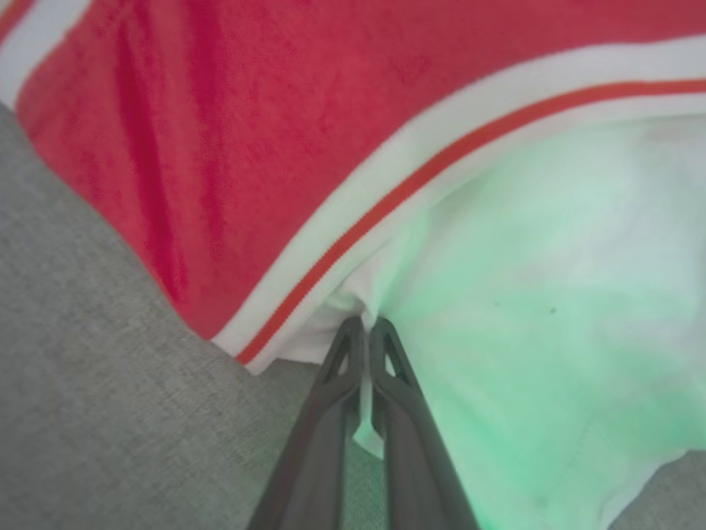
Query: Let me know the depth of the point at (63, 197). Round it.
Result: From the look of it, the point at (63, 197) is 9cm from the camera.
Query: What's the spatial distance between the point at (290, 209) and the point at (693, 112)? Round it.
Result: The real-world distance between the point at (290, 209) and the point at (693, 112) is approximately 10cm.
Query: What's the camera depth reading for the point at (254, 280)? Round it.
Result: The point at (254, 280) has a depth from the camera of 9cm.
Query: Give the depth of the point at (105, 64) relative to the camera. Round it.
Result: The photo places the point at (105, 64) at a depth of 8cm.
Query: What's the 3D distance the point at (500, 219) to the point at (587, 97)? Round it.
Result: The point at (587, 97) lies at a distance from the point at (500, 219) of about 3cm.
